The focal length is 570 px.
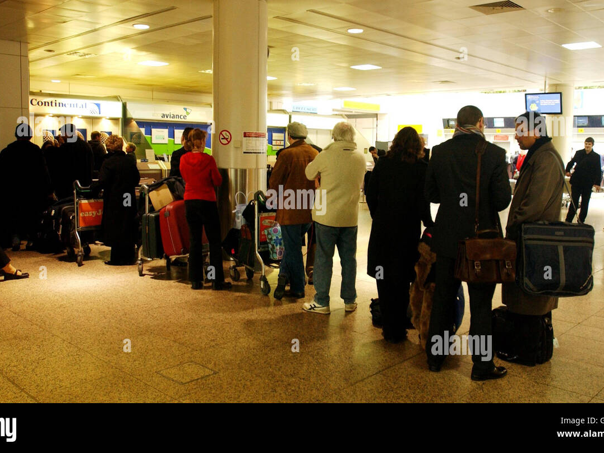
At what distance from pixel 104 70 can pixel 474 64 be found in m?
9.37

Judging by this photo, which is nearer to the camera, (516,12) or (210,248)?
(210,248)

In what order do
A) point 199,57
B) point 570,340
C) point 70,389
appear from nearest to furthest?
point 70,389
point 570,340
point 199,57

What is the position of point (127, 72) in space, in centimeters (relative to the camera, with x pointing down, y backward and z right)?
(-416, -1534, -471)

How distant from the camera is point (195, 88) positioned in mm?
19510

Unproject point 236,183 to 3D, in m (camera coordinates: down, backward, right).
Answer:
(-0.53, -7.12, -0.81)

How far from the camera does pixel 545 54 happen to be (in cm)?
1172

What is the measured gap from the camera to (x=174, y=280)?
6.64 meters

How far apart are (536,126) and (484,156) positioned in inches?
22.3

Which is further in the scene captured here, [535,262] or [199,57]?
[199,57]

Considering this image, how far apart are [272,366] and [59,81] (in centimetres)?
1659

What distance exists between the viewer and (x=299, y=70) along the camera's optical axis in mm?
14774

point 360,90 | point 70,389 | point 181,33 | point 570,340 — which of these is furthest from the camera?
point 360,90

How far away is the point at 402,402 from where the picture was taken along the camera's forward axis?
3424 mm

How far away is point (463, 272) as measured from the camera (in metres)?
3.60

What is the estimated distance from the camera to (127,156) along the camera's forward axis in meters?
7.51

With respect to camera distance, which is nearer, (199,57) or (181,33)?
(181,33)

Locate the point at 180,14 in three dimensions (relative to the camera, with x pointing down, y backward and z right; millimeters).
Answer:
(-3143, -8474, -1808)

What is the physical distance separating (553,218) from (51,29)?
8.78 metres

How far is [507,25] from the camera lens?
9050 millimetres

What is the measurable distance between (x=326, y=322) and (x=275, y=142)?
13.5 m

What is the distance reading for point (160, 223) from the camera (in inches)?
261

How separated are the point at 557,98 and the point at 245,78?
33.4 feet
